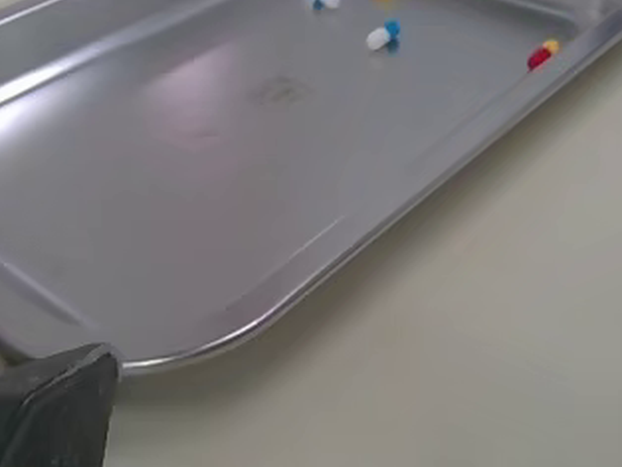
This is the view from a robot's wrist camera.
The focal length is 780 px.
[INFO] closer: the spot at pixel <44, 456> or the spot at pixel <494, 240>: The spot at pixel <44, 456>.
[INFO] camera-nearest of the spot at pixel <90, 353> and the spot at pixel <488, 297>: The spot at pixel <90, 353>.
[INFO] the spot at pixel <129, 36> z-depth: 34.3 cm.
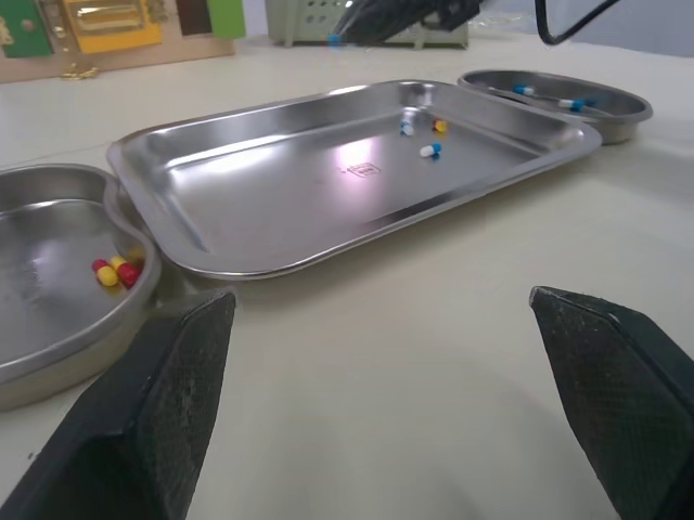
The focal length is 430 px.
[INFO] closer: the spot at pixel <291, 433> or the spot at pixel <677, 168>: The spot at pixel <291, 433>.
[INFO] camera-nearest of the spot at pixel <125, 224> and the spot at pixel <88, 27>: The spot at pixel <125, 224>.
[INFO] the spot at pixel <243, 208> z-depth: 25.5 cm.
